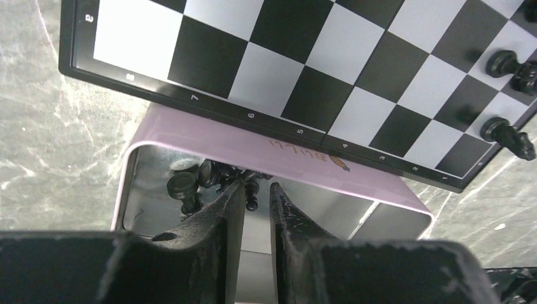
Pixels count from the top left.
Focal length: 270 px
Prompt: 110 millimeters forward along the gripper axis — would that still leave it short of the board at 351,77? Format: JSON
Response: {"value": false}

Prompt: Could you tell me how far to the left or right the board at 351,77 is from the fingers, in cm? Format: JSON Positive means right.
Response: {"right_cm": 5.2}

